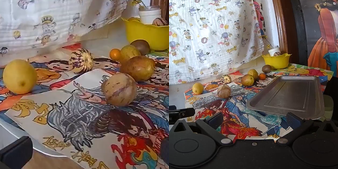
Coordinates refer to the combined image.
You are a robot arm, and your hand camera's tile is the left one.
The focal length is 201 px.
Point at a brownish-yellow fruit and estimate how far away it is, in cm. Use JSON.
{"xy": [139, 68], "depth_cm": 37.7}
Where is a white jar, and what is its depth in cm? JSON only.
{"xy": [149, 13], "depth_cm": 63.0}
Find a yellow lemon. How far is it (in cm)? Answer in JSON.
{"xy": [19, 76], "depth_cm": 28.5}
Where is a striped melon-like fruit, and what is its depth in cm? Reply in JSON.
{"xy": [80, 61], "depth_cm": 39.1}
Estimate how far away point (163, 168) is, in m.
0.184
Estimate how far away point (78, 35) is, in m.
0.538
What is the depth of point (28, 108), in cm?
24.2
